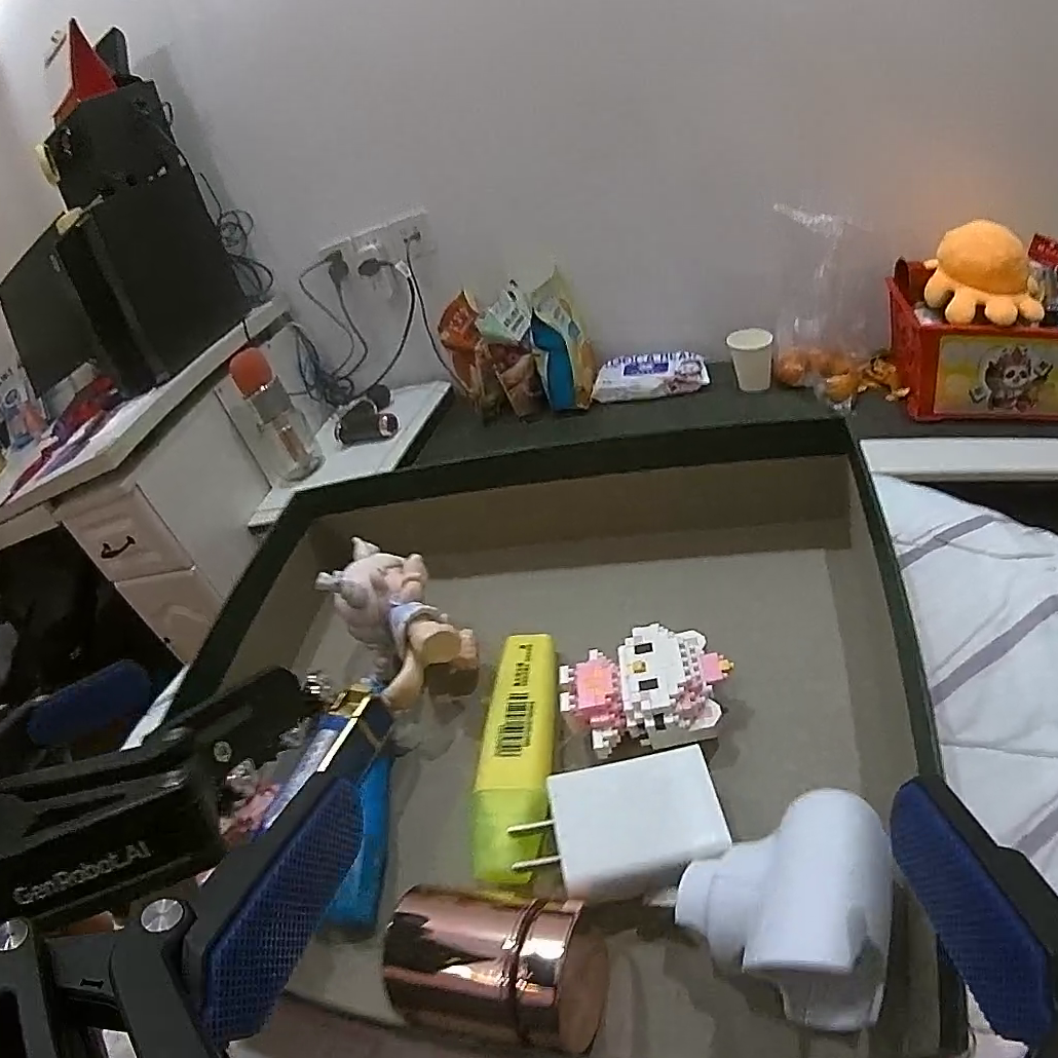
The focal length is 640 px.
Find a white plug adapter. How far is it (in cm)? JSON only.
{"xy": [640, 818], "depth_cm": 17.8}
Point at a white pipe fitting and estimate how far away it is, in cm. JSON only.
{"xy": [804, 900], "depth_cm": 13.0}
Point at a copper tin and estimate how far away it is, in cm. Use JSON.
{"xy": [496, 967], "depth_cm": 13.7}
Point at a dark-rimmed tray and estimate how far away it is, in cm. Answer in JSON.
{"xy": [902, 617], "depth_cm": 17.7}
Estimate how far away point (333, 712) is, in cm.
22.4
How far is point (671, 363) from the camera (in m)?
1.052
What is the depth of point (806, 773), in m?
0.204
